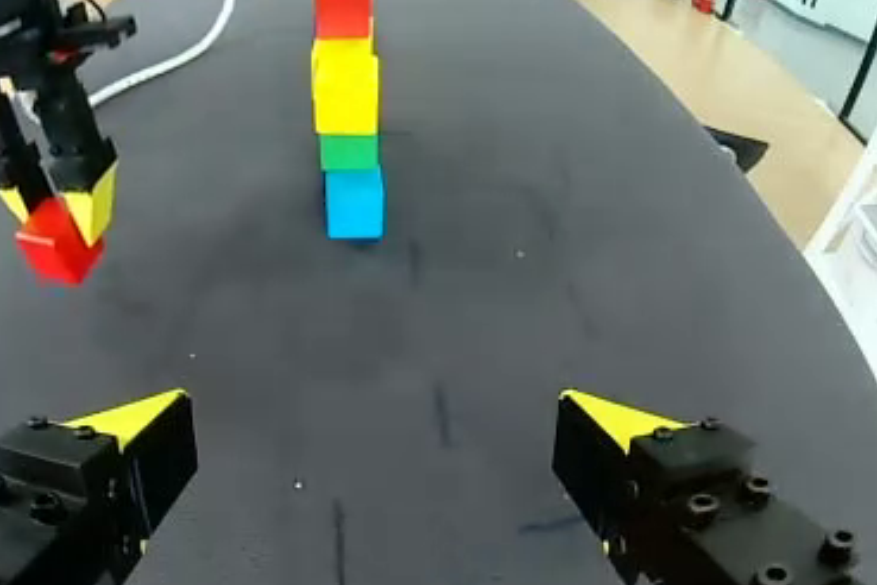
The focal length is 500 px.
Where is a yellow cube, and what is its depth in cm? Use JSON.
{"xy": [343, 79], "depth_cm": 22.9}
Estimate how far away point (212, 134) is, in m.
0.345
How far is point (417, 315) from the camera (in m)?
0.240
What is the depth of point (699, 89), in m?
2.286
